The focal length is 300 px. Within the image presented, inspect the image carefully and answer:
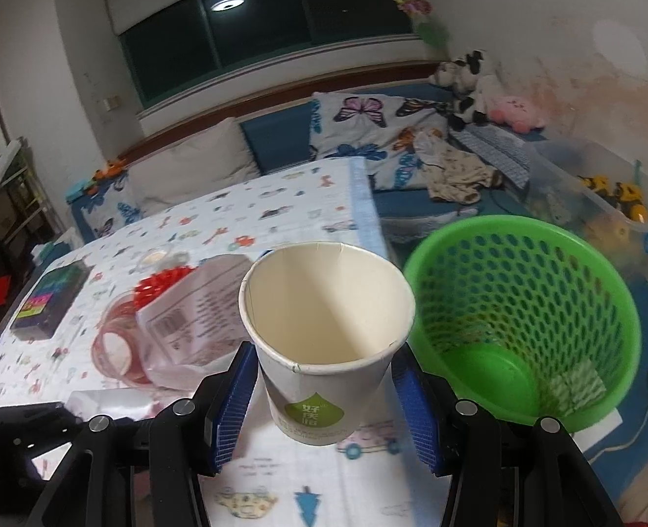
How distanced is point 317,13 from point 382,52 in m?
0.529

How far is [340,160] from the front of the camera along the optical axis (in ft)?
2.039

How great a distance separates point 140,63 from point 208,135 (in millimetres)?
1355

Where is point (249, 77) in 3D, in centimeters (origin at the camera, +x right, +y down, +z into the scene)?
(-48.4, -121.6, 165.9)

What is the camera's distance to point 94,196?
127.5cm

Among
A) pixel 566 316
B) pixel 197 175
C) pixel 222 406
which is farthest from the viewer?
pixel 197 175

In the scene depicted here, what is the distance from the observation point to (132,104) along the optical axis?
5.445ft

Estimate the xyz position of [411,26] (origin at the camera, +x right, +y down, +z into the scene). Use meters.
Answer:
(0.610, -1.672, 1.578)

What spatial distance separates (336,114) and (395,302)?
1.202m

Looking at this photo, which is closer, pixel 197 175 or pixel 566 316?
pixel 566 316

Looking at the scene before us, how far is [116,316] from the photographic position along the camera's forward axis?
8.24 inches

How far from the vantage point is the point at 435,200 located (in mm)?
977

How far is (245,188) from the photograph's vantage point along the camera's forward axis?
62.9cm

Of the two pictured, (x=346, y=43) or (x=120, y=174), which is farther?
(x=346, y=43)

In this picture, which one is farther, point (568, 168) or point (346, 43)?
point (346, 43)

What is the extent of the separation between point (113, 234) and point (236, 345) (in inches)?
27.68

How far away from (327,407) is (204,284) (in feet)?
0.488

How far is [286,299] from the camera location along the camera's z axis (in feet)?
0.443

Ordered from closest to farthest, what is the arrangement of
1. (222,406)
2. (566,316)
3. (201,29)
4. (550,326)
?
(222,406) < (566,316) < (550,326) < (201,29)

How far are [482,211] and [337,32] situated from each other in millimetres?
1646

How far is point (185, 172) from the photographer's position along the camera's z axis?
117.5cm

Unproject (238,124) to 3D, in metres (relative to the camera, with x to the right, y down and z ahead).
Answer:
(-0.378, -0.618, 1.208)

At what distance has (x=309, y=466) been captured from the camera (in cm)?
18.2
